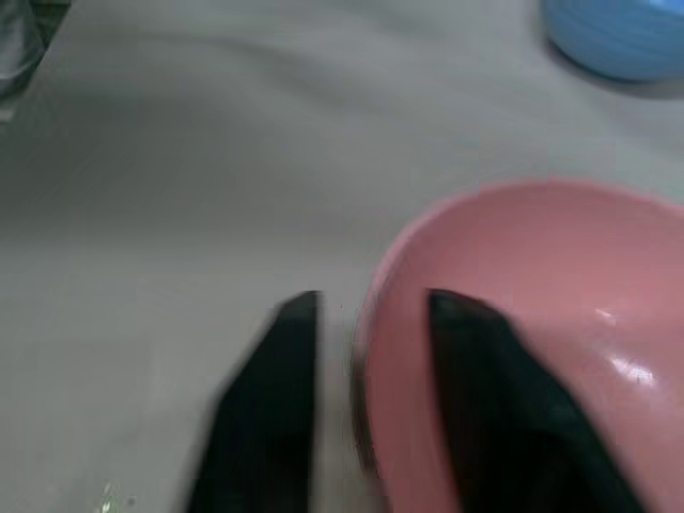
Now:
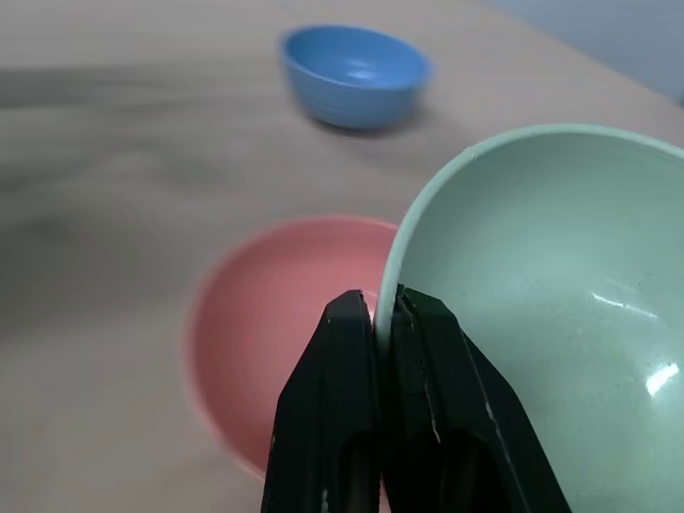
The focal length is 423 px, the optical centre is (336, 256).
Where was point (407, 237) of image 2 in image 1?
moved
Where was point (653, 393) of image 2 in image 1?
out of view
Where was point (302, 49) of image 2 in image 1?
out of view
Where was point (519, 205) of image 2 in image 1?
out of view
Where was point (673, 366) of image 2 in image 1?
out of view
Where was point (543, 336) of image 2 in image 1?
out of view
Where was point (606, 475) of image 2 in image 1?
out of view
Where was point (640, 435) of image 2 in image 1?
out of view
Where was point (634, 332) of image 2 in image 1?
out of view
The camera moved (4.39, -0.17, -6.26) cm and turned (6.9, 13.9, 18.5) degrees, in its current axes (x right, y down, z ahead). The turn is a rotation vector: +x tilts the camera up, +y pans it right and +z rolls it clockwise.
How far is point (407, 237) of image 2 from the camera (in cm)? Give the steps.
Match in image 1: it moved, so can't triangulate
Depth ~ 8.6 cm
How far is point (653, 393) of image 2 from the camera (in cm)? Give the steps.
Match in image 1: out of view, so can't triangulate
Depth ~ 13.3 cm
